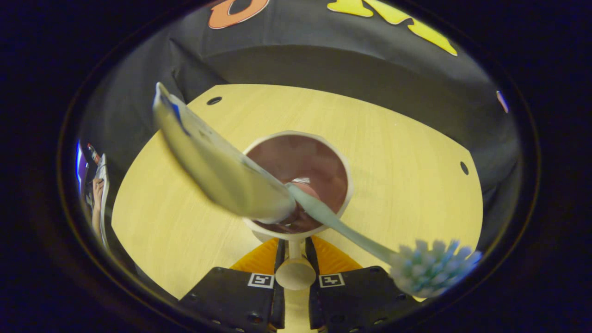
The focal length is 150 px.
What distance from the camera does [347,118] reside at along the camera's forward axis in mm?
326

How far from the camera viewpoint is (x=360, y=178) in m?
0.236

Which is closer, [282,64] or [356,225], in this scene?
[356,225]

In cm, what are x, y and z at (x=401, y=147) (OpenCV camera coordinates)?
(24.2, -6.2, 28.2)

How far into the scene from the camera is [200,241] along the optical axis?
17.2 cm

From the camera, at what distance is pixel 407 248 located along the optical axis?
6.29 inches

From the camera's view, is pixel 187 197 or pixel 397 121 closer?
pixel 187 197

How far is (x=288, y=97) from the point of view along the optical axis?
0.372 metres

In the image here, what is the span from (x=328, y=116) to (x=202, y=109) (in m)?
0.381

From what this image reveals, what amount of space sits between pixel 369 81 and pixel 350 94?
0.082m

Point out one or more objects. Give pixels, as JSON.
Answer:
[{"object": "cup", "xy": [300, 185]}]

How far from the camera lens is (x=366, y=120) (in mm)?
327

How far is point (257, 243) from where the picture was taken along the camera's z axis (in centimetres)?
17.7

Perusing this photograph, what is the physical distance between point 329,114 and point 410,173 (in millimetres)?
244

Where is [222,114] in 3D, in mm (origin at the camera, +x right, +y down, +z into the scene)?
(-203, -174, 333)

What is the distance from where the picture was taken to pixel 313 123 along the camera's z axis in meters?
0.308

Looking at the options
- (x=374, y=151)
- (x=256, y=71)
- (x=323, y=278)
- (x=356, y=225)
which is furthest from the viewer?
(x=256, y=71)

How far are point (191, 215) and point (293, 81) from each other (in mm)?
491
